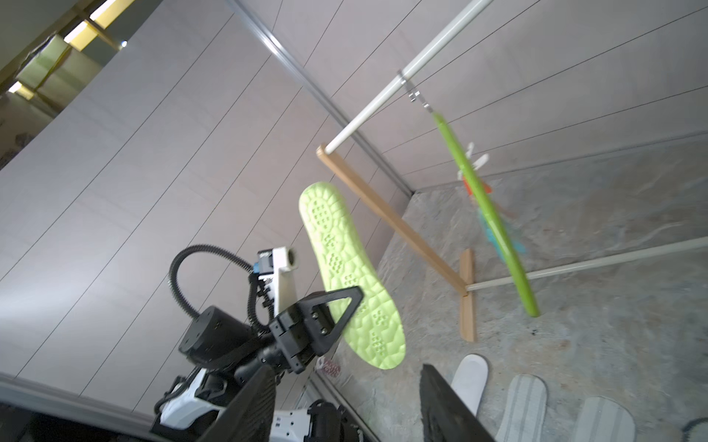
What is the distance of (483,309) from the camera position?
0.534m

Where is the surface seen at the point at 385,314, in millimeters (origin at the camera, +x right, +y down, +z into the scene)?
(49, 86, 287)

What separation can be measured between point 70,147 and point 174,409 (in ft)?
2.111

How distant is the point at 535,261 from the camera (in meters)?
0.504

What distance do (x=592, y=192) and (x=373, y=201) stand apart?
44.4 cm

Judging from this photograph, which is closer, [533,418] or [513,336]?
[533,418]

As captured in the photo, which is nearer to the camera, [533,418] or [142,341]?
[533,418]

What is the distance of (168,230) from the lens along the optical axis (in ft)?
2.254

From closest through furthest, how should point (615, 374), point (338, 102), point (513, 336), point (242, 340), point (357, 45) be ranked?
1. point (242, 340)
2. point (615, 374)
3. point (513, 336)
4. point (357, 45)
5. point (338, 102)

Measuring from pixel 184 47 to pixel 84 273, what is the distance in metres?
0.616

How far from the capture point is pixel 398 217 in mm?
479

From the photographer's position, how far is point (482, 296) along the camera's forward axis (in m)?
0.552

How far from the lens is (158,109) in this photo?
67.0cm

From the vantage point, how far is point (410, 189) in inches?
40.53

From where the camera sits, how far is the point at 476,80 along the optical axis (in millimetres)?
546

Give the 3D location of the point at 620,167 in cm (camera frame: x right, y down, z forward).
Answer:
(53.6, -12.2, 47.8)

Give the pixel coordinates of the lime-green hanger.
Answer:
[513,264]

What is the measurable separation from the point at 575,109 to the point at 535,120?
0.216 feet
